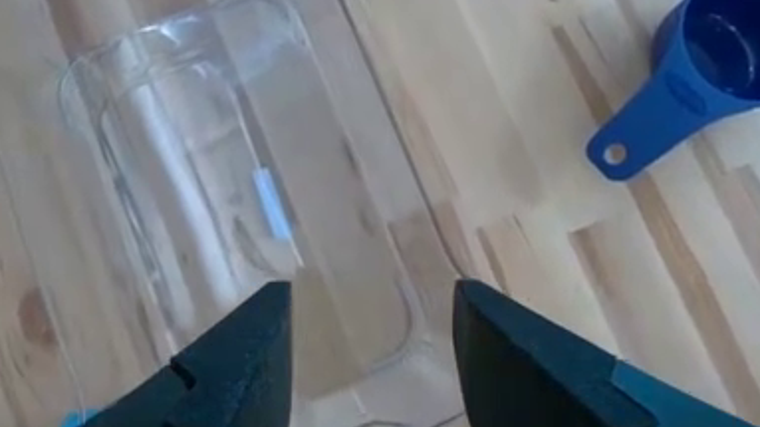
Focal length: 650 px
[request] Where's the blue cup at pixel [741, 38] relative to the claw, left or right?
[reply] Right
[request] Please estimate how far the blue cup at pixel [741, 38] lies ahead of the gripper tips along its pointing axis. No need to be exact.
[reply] 28 centimeters
